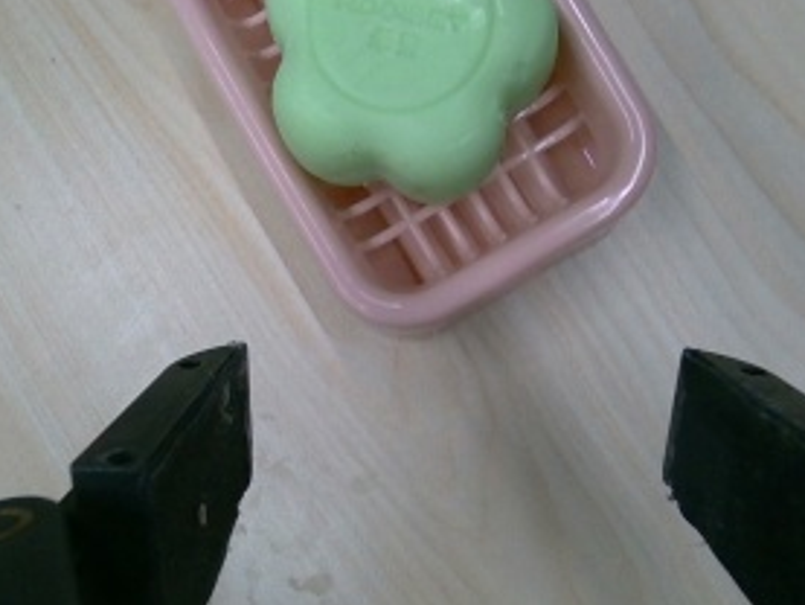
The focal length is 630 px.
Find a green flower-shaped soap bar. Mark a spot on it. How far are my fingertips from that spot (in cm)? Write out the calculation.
Where the fingertips would meet: at (447, 373), depth ≈ 11.2 cm
Green flower-shaped soap bar: at (417, 65), depth ≈ 12.9 cm
Forward = object depth - fingertip depth = 12.9 - 11.2 = 1.7 cm
Right of the fingertips ≈ -0.5 cm
Down from the fingertips ≈ -6.2 cm
Total distance = √(forward² + right² + down²) = √(1.7² + (-0.5)² + (-6.2)²) = 6.4 cm
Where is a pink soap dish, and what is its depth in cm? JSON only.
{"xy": [417, 260], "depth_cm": 16.2}
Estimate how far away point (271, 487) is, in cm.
18.2
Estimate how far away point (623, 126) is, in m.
0.14
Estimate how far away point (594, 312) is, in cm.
17.5
